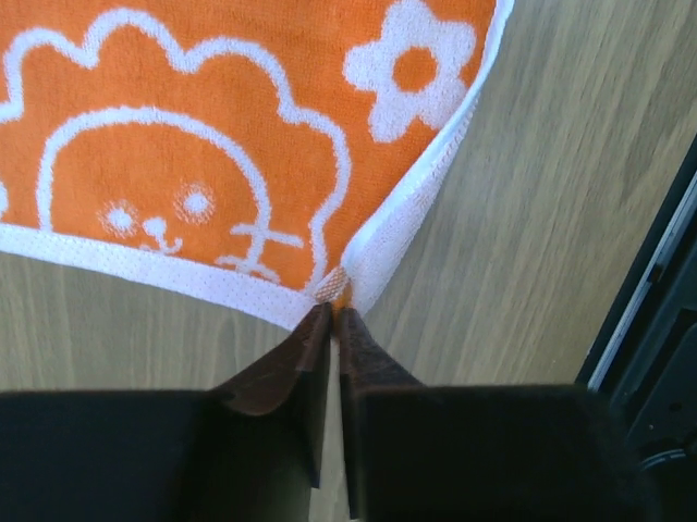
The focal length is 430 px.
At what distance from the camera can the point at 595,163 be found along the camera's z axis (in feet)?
0.576

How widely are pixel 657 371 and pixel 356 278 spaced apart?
0.161 m

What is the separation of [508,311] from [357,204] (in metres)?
0.090

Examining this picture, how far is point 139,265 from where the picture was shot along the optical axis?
197 millimetres

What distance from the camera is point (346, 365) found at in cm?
9.2

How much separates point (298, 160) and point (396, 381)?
0.383 feet

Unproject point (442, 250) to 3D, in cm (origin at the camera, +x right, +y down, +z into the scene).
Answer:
(4.1, -0.7, 19.2)

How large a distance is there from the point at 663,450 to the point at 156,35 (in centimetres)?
30.0

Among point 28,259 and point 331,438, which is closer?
point 331,438

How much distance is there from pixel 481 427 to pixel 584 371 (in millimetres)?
216

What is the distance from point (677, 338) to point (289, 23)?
0.734 ft

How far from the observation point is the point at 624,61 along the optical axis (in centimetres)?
16.1

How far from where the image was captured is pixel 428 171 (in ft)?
0.549

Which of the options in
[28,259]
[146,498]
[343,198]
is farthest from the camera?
[28,259]

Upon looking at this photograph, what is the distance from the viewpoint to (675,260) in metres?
0.191

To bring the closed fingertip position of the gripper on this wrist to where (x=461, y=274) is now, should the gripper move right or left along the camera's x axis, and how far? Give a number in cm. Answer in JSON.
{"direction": "right", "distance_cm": 5.6}

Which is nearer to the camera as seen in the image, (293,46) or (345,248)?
(293,46)

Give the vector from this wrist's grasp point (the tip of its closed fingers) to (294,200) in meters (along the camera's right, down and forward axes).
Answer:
(-0.018, -0.044, 0.031)

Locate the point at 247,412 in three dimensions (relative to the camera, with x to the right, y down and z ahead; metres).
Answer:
(-0.010, 0.015, 0.042)

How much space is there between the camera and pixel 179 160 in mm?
177

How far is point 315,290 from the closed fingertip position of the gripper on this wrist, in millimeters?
46

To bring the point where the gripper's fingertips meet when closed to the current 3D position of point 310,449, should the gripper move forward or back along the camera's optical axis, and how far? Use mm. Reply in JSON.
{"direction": "back", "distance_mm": 85}

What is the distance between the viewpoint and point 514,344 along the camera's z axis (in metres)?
0.209

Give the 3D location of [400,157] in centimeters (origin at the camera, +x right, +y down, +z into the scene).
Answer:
(1.9, -4.4, 17.0)

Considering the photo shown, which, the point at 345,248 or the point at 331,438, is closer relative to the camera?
the point at 331,438

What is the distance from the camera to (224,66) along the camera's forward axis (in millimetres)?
162

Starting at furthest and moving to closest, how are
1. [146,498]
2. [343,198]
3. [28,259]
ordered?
[28,259]
[343,198]
[146,498]
